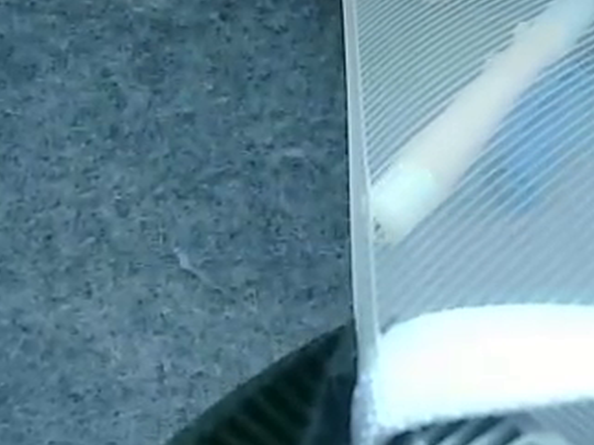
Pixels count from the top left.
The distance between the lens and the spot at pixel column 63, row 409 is 28.6 centimeters.
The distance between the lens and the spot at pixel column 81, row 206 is 28.5 centimeters.
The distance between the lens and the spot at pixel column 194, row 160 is 27.9 centimeters.
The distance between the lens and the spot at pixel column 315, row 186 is 27.3 centimeters.
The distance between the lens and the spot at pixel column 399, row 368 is 11.0 centimeters.
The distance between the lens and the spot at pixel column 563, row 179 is 21.9 centimeters.
